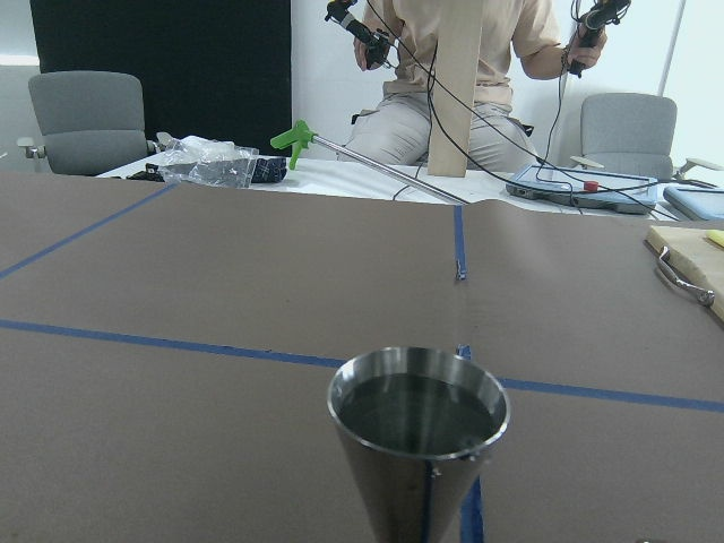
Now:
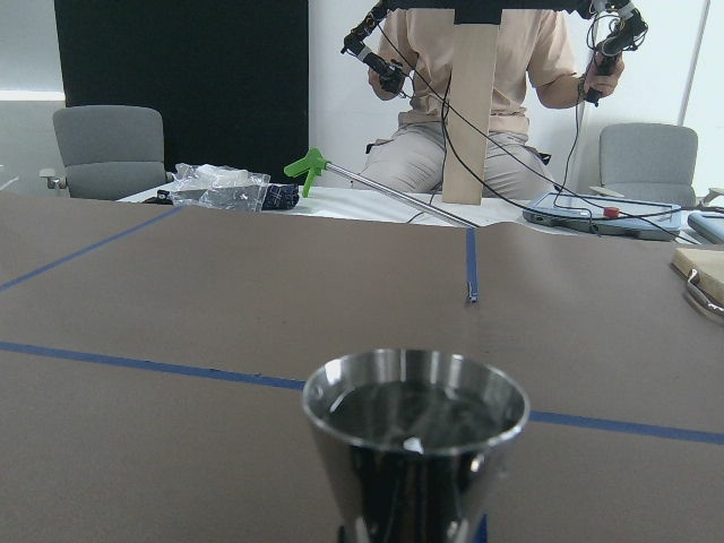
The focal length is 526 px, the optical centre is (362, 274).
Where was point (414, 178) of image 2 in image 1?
[399, 149]
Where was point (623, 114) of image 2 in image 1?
[605, 84]
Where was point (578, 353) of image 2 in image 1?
[558, 327]
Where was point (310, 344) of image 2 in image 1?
[313, 321]
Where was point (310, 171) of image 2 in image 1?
[297, 143]
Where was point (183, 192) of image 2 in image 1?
[172, 167]
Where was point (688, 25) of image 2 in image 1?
out of view
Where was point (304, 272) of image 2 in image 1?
[302, 250]
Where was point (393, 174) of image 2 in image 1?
[378, 146]
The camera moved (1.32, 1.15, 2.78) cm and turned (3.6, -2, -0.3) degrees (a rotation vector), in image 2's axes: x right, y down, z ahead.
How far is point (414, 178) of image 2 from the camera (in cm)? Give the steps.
Same point in image 1: (399, 149)
Lens distortion: small
Corrected for the turn = (399, 149) rotated by (-3.6, 2, 0.3) degrees = (417, 183)
Shift in y = 183 - 178 = 5 px, too small to triangulate
Depth by eye ≈ 149.0 cm
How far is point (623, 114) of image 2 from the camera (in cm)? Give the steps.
Same point in image 1: (605, 84)
Lens distortion: small
Corrected for the turn = (605, 84) rotated by (-3.6, 2, 0.3) degrees = (623, 119)
Shift in y = 119 - 114 = 5 px, too small to triangulate
Depth by eye ≈ 234.4 cm
